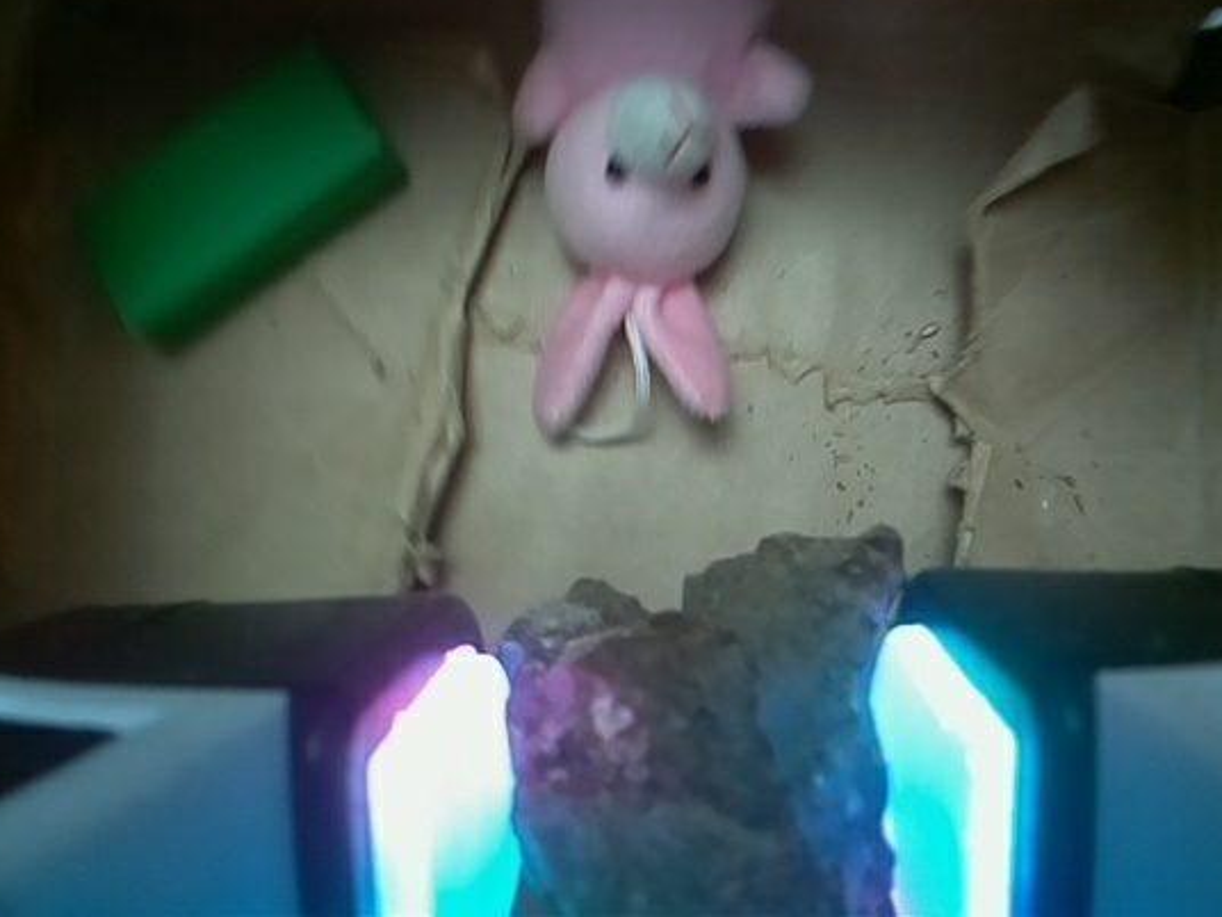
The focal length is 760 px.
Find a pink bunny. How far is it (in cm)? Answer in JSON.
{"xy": [655, 62], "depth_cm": 13.4}
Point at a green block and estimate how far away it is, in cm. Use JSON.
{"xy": [286, 163], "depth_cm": 14.8}
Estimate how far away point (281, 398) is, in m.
0.157
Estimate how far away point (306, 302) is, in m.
0.159
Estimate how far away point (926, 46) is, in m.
0.159
